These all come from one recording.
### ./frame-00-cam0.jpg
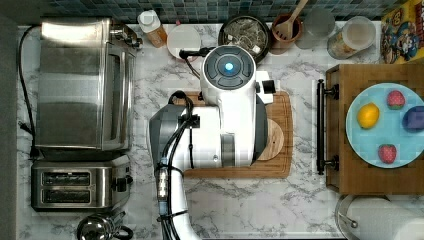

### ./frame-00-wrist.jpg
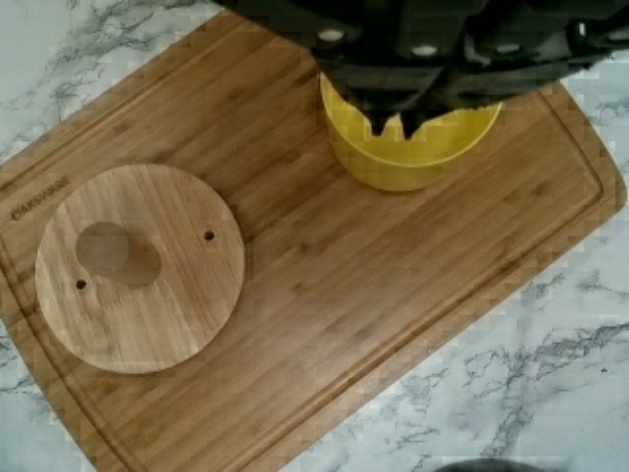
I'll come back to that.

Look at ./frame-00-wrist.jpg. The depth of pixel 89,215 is 0.410 m.
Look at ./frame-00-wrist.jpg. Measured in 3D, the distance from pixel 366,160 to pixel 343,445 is 0.196 m.
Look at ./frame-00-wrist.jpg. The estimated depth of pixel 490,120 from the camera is 0.372 m.
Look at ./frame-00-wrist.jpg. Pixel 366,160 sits 0.386 m from the camera.
